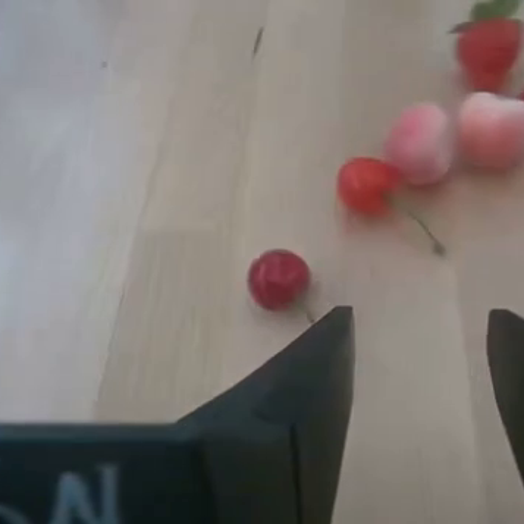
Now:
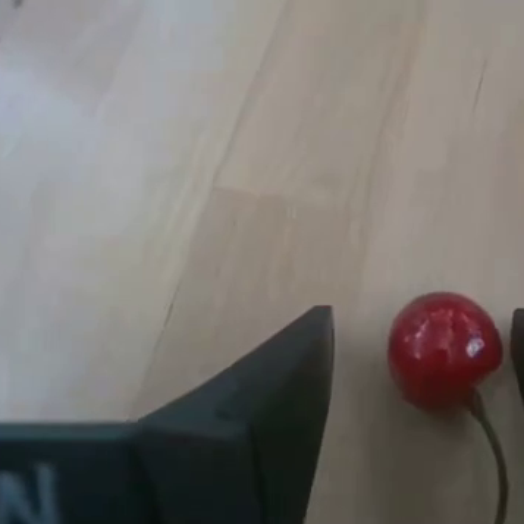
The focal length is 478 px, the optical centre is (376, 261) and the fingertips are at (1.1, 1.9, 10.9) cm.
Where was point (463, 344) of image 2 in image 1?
[286, 272]
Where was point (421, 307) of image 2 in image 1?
[262, 258]
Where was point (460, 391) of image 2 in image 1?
[287, 295]
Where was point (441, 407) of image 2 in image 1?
[278, 306]
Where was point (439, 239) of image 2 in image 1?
[275, 230]
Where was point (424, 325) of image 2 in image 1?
[264, 265]
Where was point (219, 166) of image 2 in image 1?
[140, 216]
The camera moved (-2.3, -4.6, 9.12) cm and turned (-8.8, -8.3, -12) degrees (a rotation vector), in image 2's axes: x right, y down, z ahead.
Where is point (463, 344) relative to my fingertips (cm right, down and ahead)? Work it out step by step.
Match in image 1: (286, 272)
Lens distortion: small
With the camera's turn undone = (286, 272) rotated by (8.8, 8.3, 12) degrees = (363, 187)
Disparity in y = 187 - 344 = -157 px
Pixels from centre = 187 - 261 = -74 px
Depth = (focal length * move down - pixels from centre * move ahead) / disparity = (478 * (-4.6) - (-74) * 9.12) / (-157) = (-2198.8 - (-674.88)) / (-157) = -1523.92 / (-157) = 9.7 cm
Right of the camera = (x - centre x) * depth / focal length = (463 - 376) * 9.7 / 478 = 1.8 cm
Down from the camera = (y - centre y) * depth / focal length = (344 - 261) * 9.7 / 478 = 1.7 cm
Offset = (right, down, depth) - fingertips = (1.8, 1.7, 9.7) - (1.1, 1.9, 10.9) = (0.7, -0.2, -1.2) cm
Would the fingertips close on that exact spot? yes
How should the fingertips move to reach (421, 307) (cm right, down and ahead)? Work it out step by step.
Match in image 1: (262, 258)
Lens distortion: small
With the camera's turn undone = (262, 258) rotated by (8.8, 8.3, 12) degrees = (342, 169)
Disparity in y = 169 - 307 = -138 px
Pixels from centre = 169 - 261 = -92 px
Depth = (focal length * move down - pixels from centre * move ahead) / disparity = (478 * (-4.6) - (-92) * 9.12) / (-138) = (-2198.8 - (-839.04)) / (-138) = -1359.76 / (-138) = 9.9 cm
Right of the camera = (x - centre x) * depth / focal length = (421 - 376) * 9.9 / 478 = 0.9 cm
Down from the camera = (y - centre y) * depth / focal length = (307 - 261) * 9.9 / 478 = 1.0 cm
Offset = (right, down, depth) - fingertips = (0.9, 1.0, 9.9) - (1.1, 1.9, 10.9) = (-0.2, -0.9, -1.0) cm
Would the fingertips close on that exact spot? maybe
